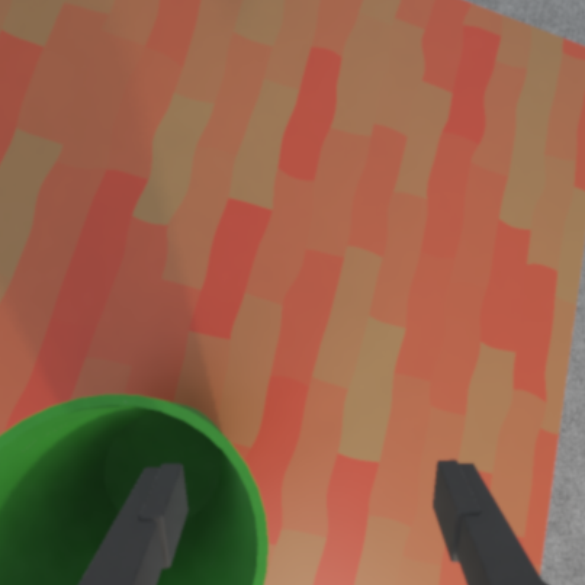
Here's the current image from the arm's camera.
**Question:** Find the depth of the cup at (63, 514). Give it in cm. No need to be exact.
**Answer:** 18 cm

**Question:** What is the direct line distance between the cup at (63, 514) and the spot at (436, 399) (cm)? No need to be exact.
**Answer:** 18 cm

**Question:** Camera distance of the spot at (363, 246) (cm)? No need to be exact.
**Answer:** 25 cm

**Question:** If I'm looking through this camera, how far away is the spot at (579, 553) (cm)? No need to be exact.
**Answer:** 99 cm

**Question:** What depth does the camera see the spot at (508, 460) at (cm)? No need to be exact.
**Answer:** 25 cm

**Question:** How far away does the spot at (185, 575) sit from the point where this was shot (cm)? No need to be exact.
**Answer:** 17 cm

